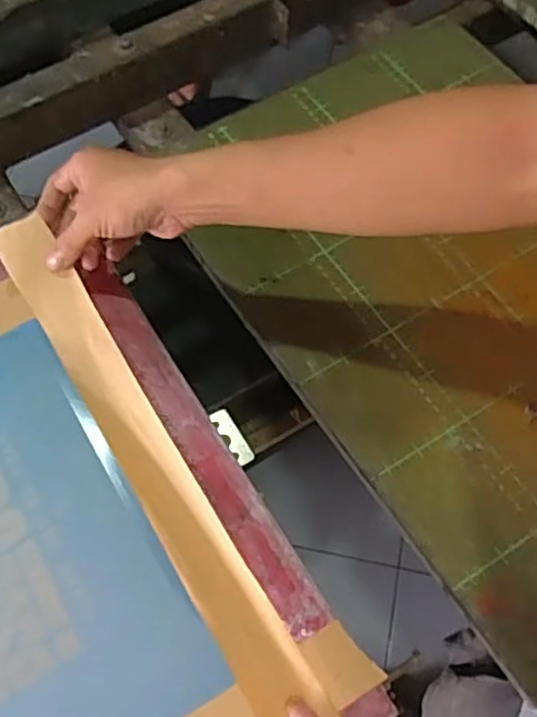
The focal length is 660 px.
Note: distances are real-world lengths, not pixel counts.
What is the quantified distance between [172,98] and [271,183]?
347mm

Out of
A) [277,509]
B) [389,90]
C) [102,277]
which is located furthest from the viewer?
[277,509]

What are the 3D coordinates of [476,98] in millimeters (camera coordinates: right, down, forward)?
(122, -149, 413)

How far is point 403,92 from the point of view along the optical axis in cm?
73.4

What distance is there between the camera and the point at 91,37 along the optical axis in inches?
31.49

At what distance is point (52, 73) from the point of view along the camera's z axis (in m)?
0.69

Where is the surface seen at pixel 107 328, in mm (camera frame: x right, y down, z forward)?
(-129, -20, 531)

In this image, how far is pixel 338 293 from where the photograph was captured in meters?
0.61

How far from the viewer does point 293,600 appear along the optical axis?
0.44m

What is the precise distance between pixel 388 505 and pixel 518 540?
0.10m

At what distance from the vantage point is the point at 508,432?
54.1cm

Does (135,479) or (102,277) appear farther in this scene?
(102,277)

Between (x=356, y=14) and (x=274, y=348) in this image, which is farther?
(x=356, y=14)

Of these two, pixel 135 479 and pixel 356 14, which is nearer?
pixel 135 479

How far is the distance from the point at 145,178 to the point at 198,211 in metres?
0.04

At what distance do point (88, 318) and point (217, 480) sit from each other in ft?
0.56

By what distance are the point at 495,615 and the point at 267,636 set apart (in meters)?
0.17

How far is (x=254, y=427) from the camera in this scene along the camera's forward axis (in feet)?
4.04

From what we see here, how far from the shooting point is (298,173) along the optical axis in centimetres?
45.6

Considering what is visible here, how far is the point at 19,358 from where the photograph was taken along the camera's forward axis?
52.9 cm

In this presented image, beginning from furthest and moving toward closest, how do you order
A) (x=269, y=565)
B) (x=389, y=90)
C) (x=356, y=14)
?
(x=356, y=14) → (x=389, y=90) → (x=269, y=565)

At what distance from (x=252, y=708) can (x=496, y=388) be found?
1.068ft

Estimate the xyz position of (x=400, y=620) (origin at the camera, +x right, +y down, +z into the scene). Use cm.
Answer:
(27.4, 55.5, 133.9)
